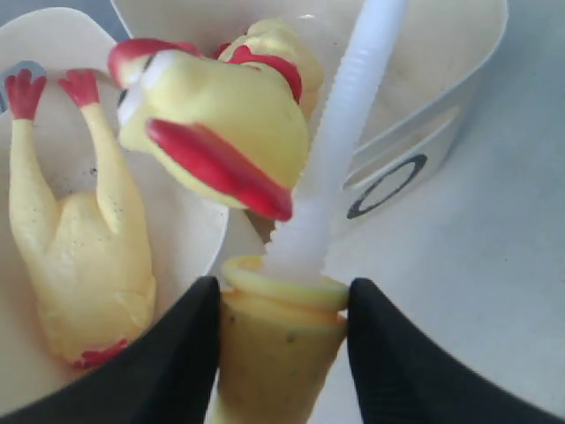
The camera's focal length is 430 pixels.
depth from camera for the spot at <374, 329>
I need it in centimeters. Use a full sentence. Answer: The spot at <374, 329> is at a depth of 9.2 centimeters.
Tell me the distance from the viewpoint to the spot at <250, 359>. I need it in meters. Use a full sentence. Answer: The camera sees the spot at <250, 359> at a depth of 0.099 meters.
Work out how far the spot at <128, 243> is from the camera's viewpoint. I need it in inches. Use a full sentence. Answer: The z-distance from the camera to the spot at <128, 243> is 12.1 inches.
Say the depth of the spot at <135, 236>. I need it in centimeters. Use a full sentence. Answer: Seen from the camera, the spot at <135, 236> lies at a depth of 31.2 centimeters.
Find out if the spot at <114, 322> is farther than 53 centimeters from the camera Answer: Nope.
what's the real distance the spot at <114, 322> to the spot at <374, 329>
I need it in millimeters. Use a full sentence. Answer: The vector from the spot at <114, 322> to the spot at <374, 329> has a length of 251 millimeters.
